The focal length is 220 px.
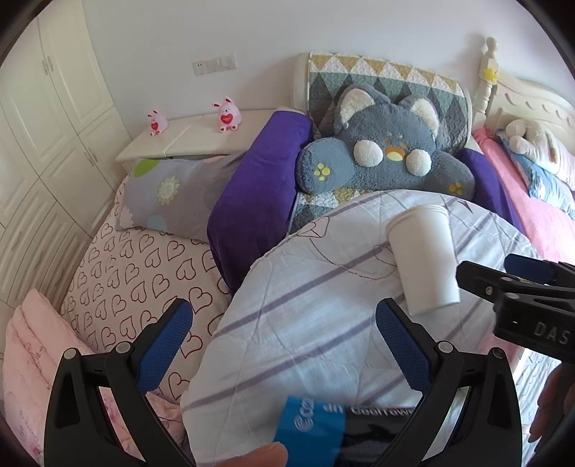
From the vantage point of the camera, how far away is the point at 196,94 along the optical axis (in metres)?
0.988

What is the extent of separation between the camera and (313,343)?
180 millimetres

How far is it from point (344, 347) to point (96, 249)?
3.985 feet

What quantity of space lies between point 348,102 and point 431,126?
30.3cm

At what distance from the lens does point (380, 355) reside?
165 mm

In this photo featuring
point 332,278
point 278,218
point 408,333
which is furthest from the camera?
point 278,218

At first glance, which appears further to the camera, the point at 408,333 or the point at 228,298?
the point at 228,298

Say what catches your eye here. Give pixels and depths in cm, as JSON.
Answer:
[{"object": "cup", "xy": [424, 259], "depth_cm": 16.2}]

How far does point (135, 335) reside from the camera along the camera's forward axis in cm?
59.3

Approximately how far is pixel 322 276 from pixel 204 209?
622 mm

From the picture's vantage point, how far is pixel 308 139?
0.718 meters

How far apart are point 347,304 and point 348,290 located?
1.5 cm

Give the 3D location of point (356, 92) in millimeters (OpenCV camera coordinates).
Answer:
(246, -479, 593)

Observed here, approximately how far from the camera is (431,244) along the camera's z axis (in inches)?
6.37

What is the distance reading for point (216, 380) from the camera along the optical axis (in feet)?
0.549

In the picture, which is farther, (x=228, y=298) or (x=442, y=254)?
(x=228, y=298)

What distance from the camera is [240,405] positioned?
149mm

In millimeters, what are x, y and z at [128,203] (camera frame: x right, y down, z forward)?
(-713, -155, 835)
